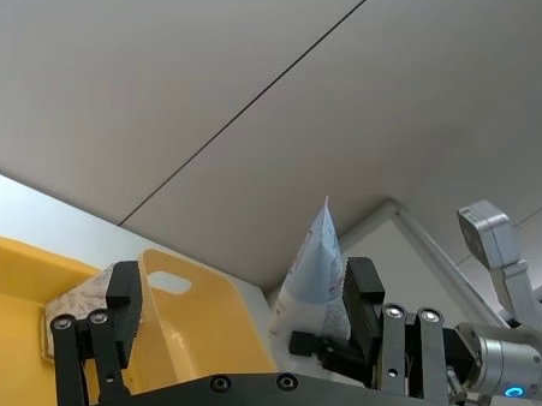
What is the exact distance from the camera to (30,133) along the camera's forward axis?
633 mm

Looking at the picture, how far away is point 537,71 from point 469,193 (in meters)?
0.382

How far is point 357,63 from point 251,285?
0.633 meters

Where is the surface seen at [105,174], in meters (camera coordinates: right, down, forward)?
(-0.266, -0.046, 0.742)

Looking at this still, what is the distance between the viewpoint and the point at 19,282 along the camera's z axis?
53.1 centimetres

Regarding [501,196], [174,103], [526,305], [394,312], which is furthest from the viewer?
[501,196]

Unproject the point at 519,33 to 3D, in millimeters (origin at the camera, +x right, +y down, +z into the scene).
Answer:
(442, -304, 892)

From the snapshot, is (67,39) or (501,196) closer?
(67,39)

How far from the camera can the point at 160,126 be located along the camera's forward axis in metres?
0.722

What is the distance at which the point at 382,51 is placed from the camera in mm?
794

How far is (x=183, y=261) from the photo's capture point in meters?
0.659

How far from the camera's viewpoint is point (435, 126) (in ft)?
3.309

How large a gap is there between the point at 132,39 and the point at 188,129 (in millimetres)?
180

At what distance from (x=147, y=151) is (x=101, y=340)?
0.632m

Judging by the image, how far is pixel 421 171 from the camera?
1.117 meters

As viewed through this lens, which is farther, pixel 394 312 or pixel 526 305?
pixel 526 305

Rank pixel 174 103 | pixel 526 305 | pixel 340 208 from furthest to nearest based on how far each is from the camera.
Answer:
pixel 340 208, pixel 174 103, pixel 526 305

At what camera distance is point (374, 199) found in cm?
113.5

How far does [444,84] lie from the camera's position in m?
0.919

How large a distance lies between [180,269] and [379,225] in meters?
0.615

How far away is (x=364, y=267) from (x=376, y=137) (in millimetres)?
815

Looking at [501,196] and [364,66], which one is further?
[501,196]

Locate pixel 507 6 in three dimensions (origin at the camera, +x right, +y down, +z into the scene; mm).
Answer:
(391, -326, 829)
